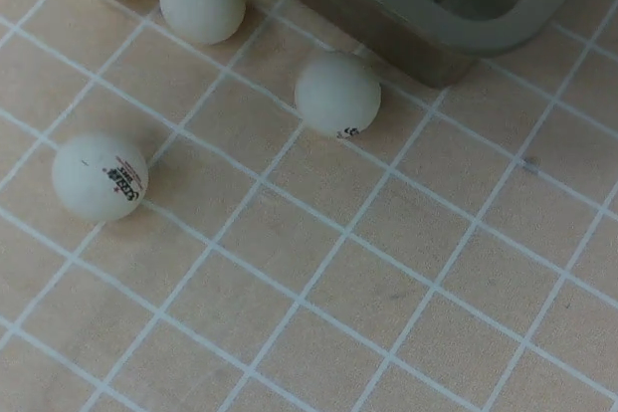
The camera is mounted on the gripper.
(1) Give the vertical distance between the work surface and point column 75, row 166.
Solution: around 3.6 cm
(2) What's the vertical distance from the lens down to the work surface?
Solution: around 38.6 cm
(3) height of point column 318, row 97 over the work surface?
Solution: around 2.7 cm
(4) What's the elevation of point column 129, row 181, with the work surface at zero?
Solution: around 3.1 cm
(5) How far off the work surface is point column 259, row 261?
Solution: around 0.0 cm
